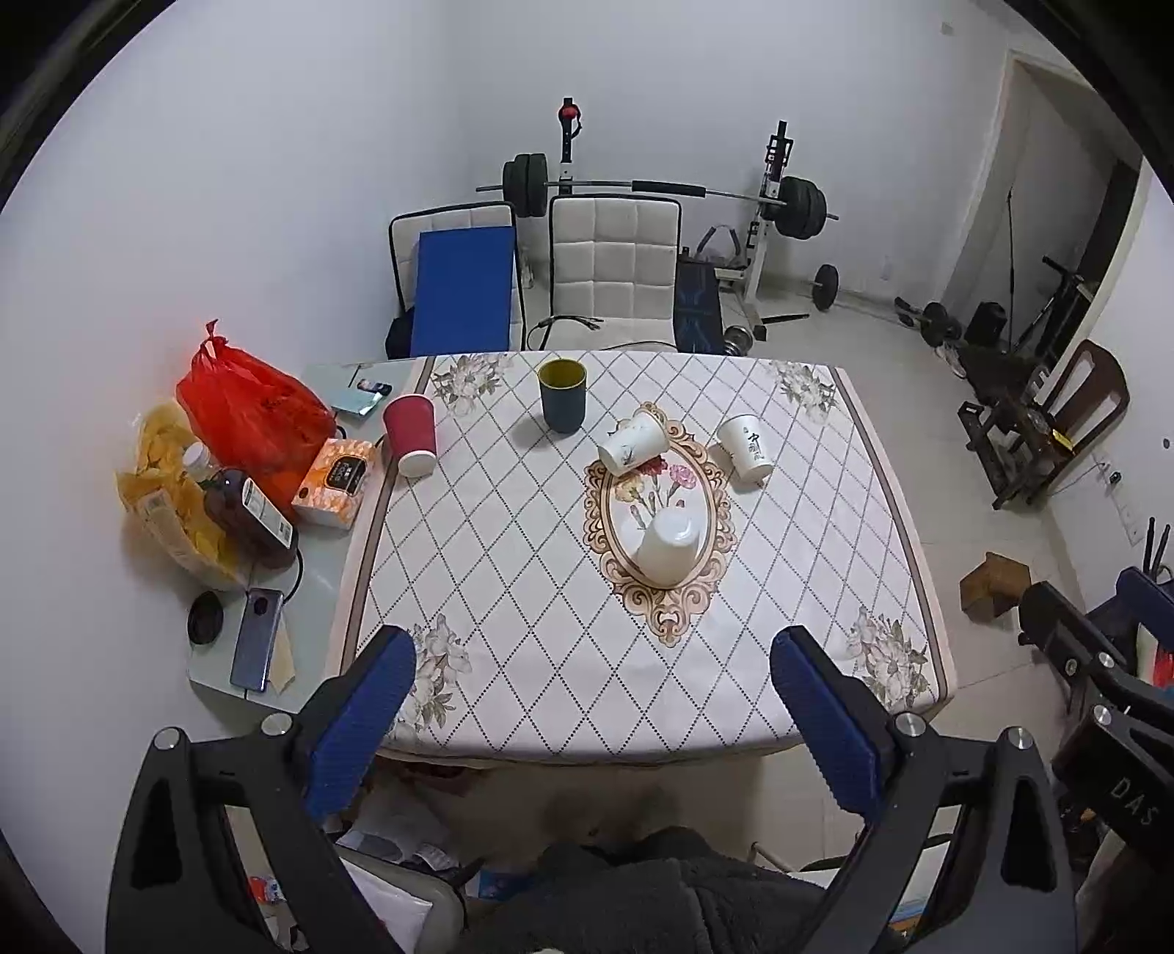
1. In OpenGL-style texture coordinates with v = 0 at the bottom of the image, which has the greater v, the dark blue mug or the plain white paper cup?
The dark blue mug
2. If a loop walks image rows from top to bottom, which of the dark blue mug or the plain white paper cup does it hit first?
The dark blue mug
